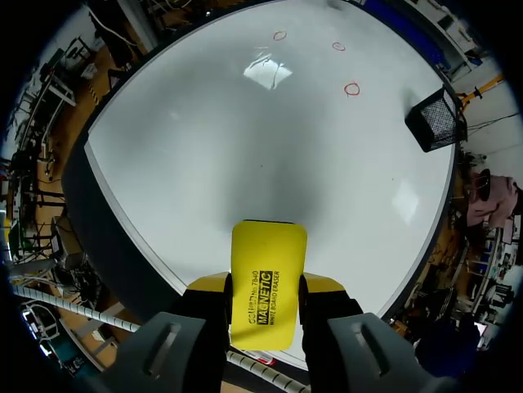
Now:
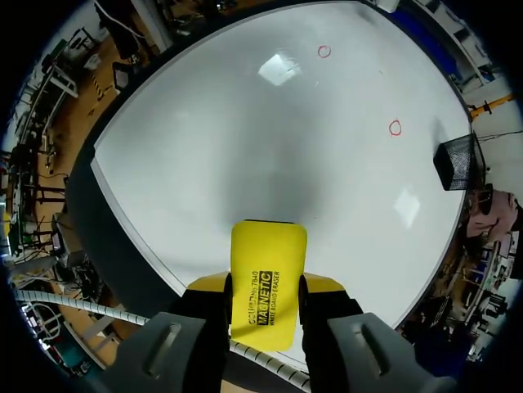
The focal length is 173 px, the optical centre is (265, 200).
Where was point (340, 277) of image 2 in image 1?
hidden
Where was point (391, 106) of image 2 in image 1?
[348, 72]
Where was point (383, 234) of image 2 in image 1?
[347, 187]
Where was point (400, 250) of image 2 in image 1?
[374, 208]
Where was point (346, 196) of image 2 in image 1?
[295, 145]
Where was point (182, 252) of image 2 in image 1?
[145, 207]
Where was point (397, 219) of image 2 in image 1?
[363, 173]
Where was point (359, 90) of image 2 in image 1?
[311, 61]
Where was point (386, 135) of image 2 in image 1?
[341, 94]
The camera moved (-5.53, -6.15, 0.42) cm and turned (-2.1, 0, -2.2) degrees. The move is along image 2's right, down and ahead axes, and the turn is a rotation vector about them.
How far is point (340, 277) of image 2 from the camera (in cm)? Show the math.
In image 1: hidden, so can't triangulate
Estimated depth ≈ 17.6 cm
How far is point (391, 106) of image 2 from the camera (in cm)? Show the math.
In image 1: (348, 72)
Lens distortion: too large to triangulate
Estimated depth ≈ 18.4 cm
